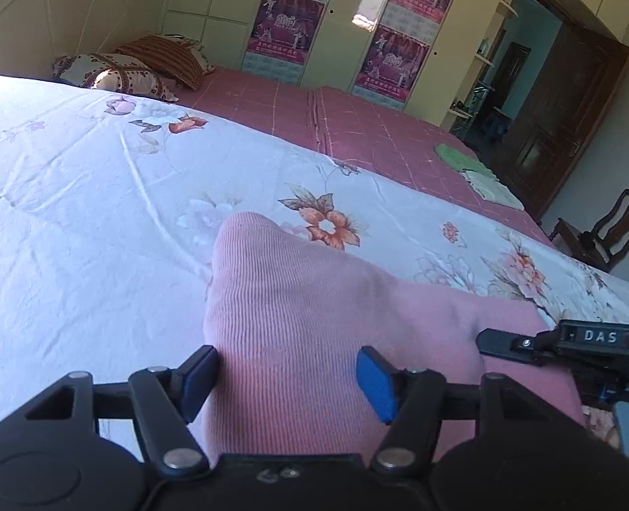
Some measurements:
Which of pixel (465,0) and pixel (332,117) is at the greater distance from the camera? pixel (465,0)
In this image, which is closer: pixel (33,275) or pixel (108,423)? pixel (108,423)
How far is pixel (526,36) from where the picture was taken? Use centimetres. Leave out the unit. 401.5
What is the depth value of pixel (149,339)? Use centimetres. Leave out the unit. 18.5
Kindly provide the distance between pixel (332,117) and pixel (190,448). Use centimetres. Leave out the unit. 149.8
